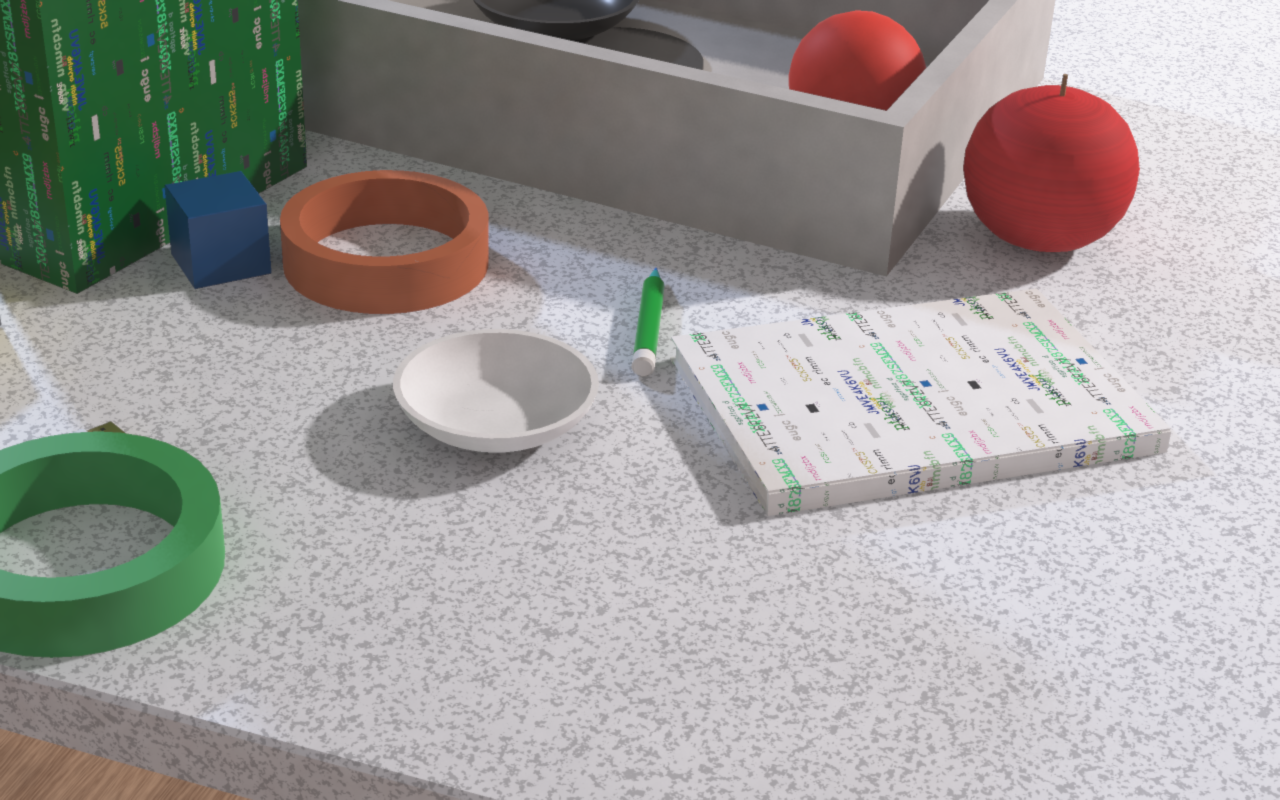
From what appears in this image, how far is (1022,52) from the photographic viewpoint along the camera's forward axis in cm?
106.8

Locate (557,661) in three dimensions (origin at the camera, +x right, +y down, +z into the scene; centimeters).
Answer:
(-2.8, 8.9, 69.5)

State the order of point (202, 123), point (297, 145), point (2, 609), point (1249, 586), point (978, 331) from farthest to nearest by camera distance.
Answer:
point (297, 145) > point (202, 123) > point (978, 331) > point (1249, 586) > point (2, 609)

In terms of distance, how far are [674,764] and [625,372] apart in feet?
0.785

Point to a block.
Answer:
(218, 229)

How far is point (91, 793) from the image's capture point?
1957 millimetres

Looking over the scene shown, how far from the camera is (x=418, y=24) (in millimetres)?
980

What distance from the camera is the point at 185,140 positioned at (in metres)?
0.921

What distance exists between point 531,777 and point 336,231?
1.240 feet

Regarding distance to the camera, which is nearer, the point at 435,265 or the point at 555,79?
the point at 435,265

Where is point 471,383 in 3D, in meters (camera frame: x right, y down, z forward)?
(-0.069, -0.007, 0.834)

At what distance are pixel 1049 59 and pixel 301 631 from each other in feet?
2.081

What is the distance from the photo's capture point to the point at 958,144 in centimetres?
99.2

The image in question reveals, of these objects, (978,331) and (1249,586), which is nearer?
(1249,586)

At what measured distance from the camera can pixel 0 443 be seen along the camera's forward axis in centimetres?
79.3

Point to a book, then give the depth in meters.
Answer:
(912, 400), 0.823 meters

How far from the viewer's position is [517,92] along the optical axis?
0.973 metres

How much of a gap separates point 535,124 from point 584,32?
15.3cm

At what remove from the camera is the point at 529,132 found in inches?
38.64
